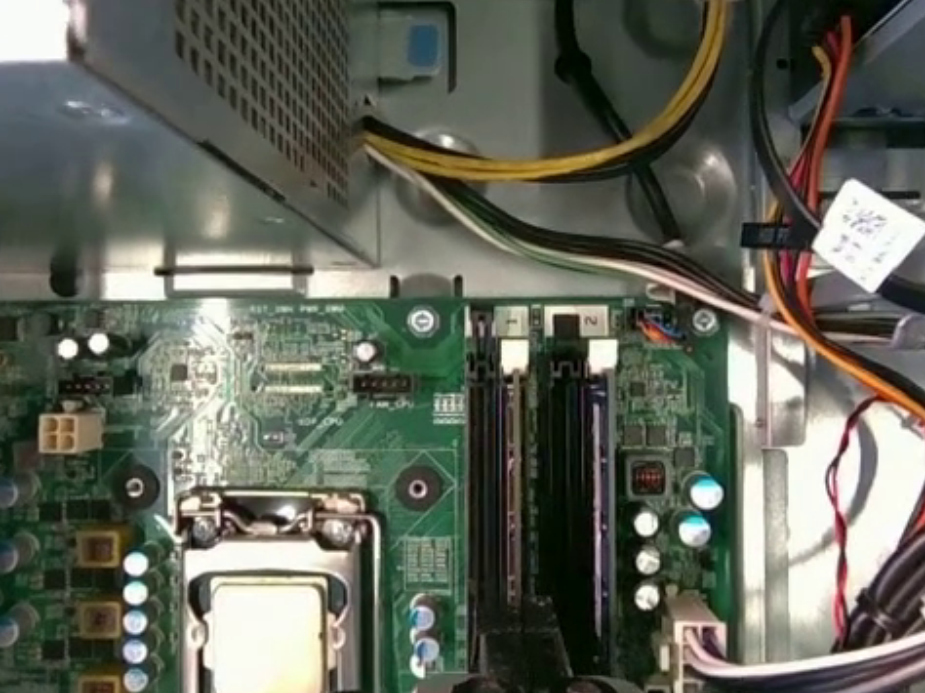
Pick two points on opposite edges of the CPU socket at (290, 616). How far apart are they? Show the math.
Actual size ≈ 4.9 cm
Endpoints: (183, 619), (378, 614)
Size in the image = sqrt((378 - 183)^2 + (619 - 614)^2) = 195 px
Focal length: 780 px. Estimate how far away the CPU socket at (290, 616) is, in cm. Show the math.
Distance = focal length * actual size / size in the image = 780 * 4.9 / 195 = 19.6 cm
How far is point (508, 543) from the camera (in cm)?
19.0
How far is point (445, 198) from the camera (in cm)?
19.3
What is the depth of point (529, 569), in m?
0.189
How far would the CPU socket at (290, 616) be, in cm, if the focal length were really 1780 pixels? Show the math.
Distance = focal length * actual size / size in the image = 1780 * 4.9 / 195 = 44.7 cm
